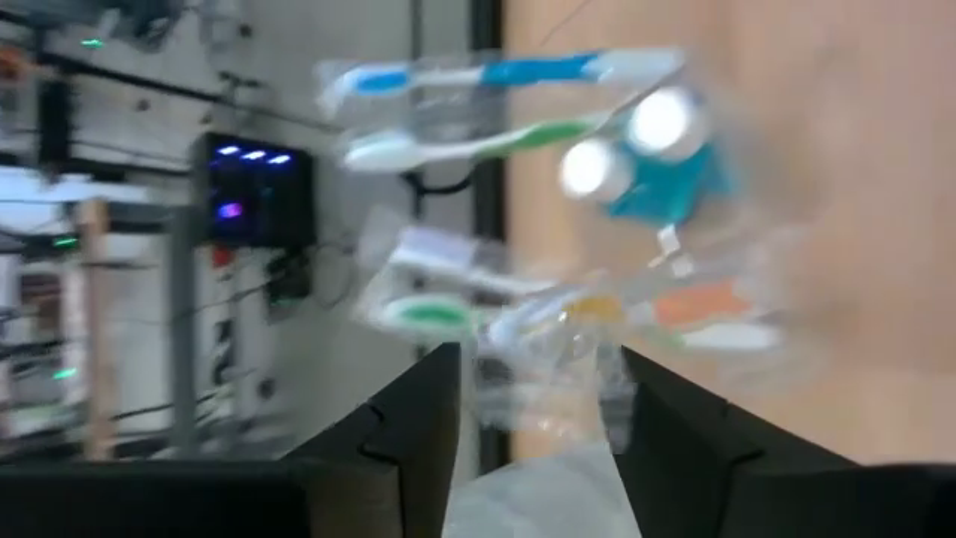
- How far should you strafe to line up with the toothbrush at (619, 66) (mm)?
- 55mm right
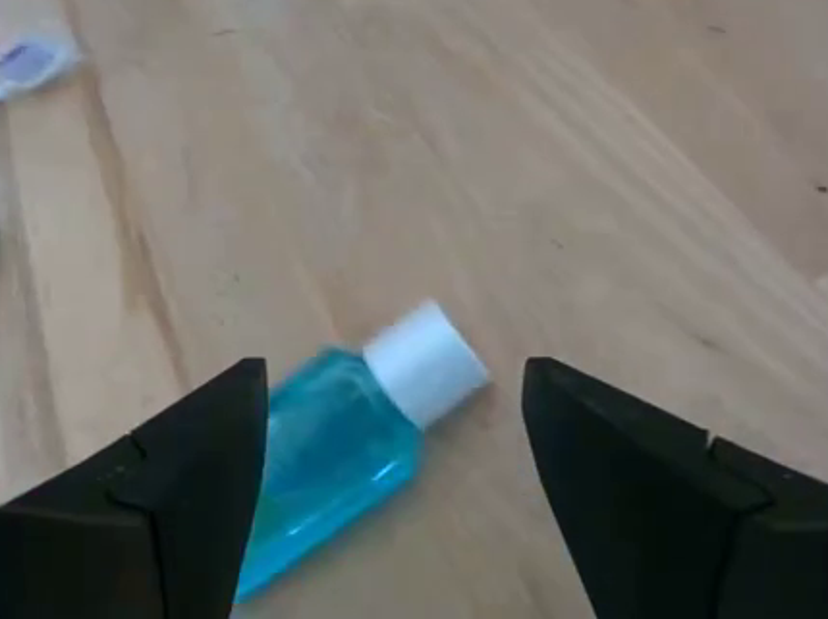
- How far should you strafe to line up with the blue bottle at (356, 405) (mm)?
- 6mm left
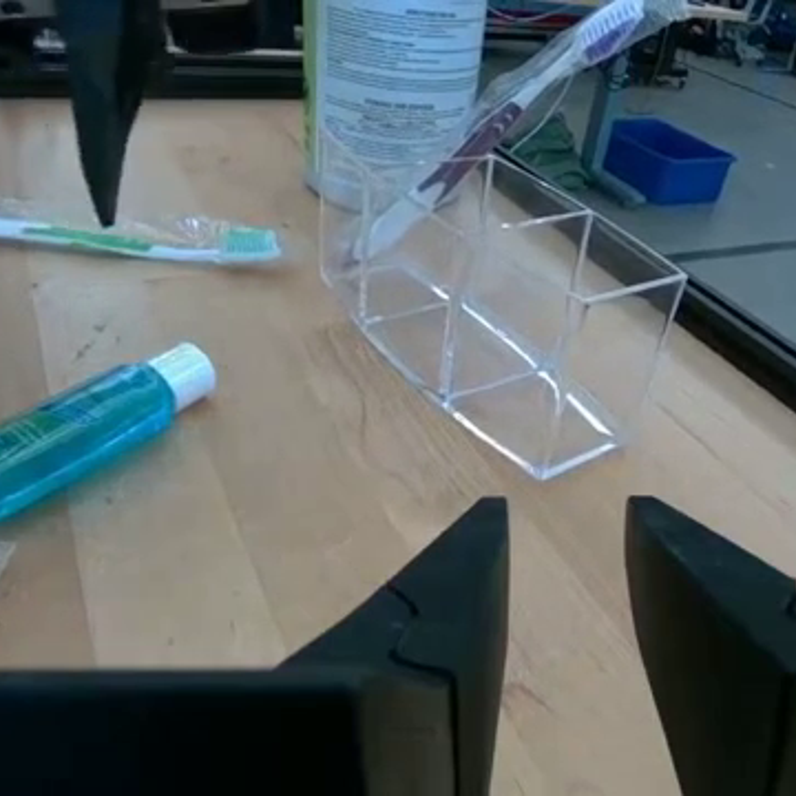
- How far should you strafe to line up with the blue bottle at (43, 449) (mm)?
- 156mm left
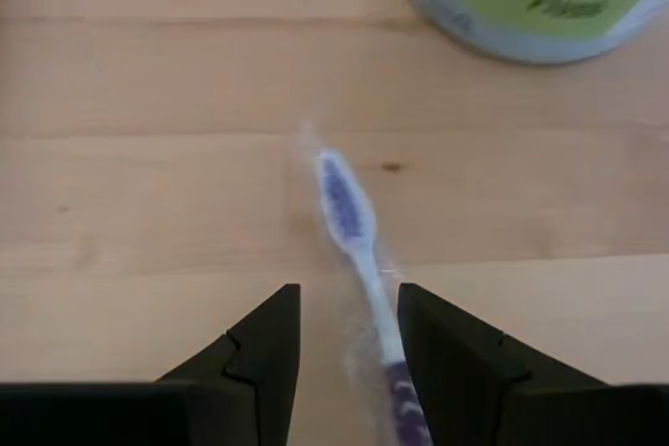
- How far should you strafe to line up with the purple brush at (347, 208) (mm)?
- 1mm right
